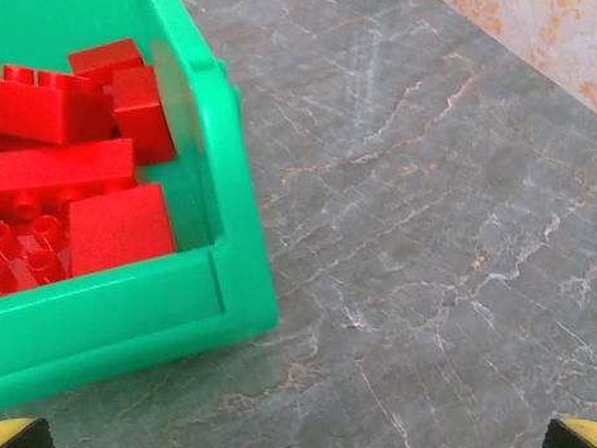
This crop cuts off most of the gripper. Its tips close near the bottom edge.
Q1. how much to move the arm left or right and up or down so it lines up with the red bricks at (x=43, y=183)
Report lengths in meters. Positive means right and down.
A1. -0.089, -0.019

Q2. The red bricks at (x=43, y=183) — how far ahead of the fingertips along the approach axis, in meters?
A2. 0.099

Q3. From the tips of the fingers, how far is it to the green bin at (x=74, y=330), in meters?
A3. 0.068

